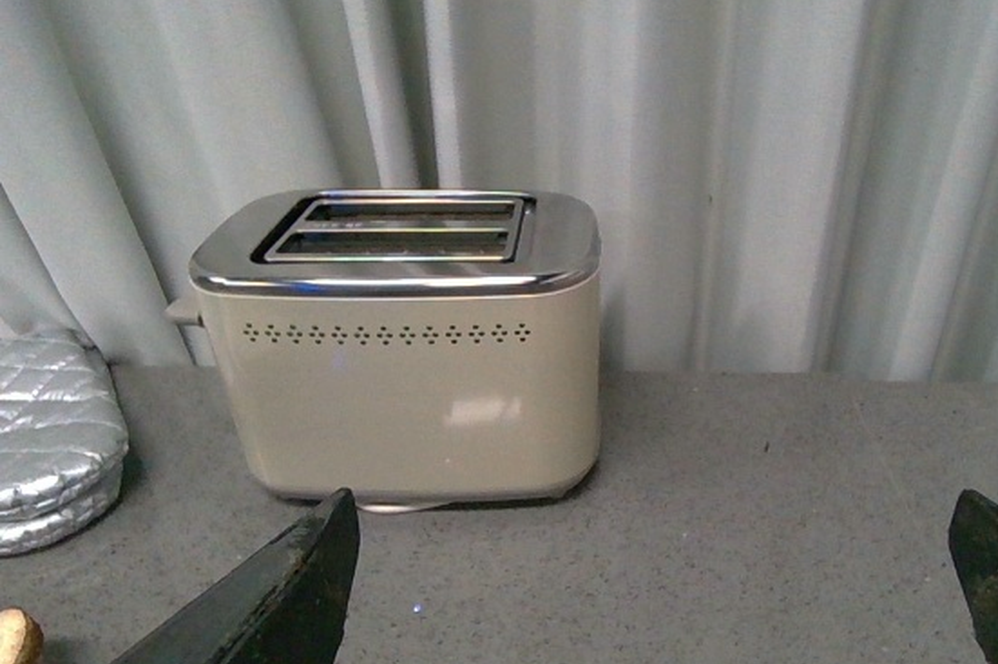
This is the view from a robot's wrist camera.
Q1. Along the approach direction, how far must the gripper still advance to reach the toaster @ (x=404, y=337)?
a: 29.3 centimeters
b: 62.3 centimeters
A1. a

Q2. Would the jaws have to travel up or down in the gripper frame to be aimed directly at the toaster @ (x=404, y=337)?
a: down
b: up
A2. a

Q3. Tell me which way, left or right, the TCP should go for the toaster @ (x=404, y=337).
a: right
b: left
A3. b

